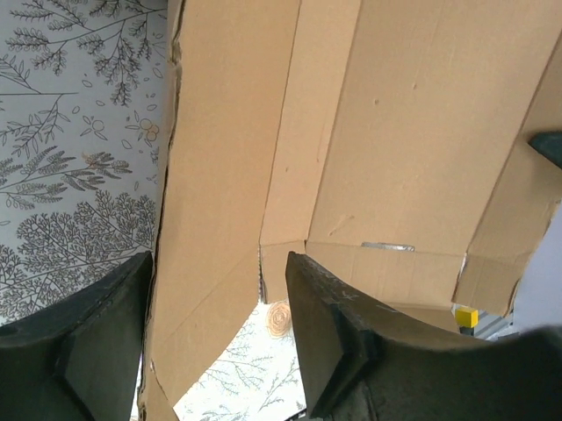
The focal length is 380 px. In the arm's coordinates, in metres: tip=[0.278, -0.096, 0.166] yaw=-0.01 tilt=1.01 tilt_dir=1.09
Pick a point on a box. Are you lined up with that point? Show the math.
Box: at (361, 109)
Spot straight below the gripper: (101, 237)
Error right in the picture ≈ 0.204 m
Error up in the picture ≈ 0.109 m
Picture right, in the arm's axes = (cos(yaw), sin(yaw)) = (cos(-0.01), sin(-0.01)) = (1.000, -0.010)
Picture up, in the arm's axes = (-sin(yaw), cos(yaw)) = (0.010, 1.000)
Move = error right × picture right + error up × picture up = 0.204 × (1.000, -0.010) + 0.109 × (0.010, 1.000) = (0.205, 0.107) m
Target = tip + move = (0.278, -0.096) + (0.205, 0.107) = (0.483, 0.011) m
Length of the move = √(0.205² + 0.107²) = 0.231 m
Lined up (within 0.02 m)? 0.231 ≥ 0.02, so no
